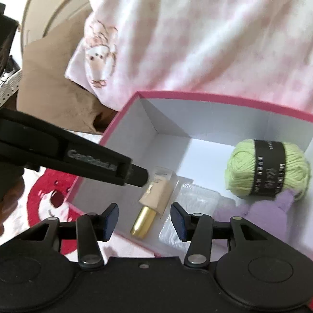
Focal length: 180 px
**Estimate how far the purple plush at (263, 212) lies from the green yarn ball at (266, 168) in the physical scene.**
approx. 5.1 cm

**Estimate how far from the lens the gold cap at (143, 222) is.**
approx. 23.9 cm

**Find the distance between the green yarn ball at (266, 168) and the camera.**
approx. 18.3 cm

**How far are the gold cap at (143, 222) and the spot at (177, 14) from each other?**
approx. 30.6 cm

**Straight-line distance, the spot at (221, 163) to the spot at (7, 66)?**
approx. 160.4 cm

**Using depth, how far is the spot at (239, 241) from the spot at (244, 43)?**
approx. 23.7 cm

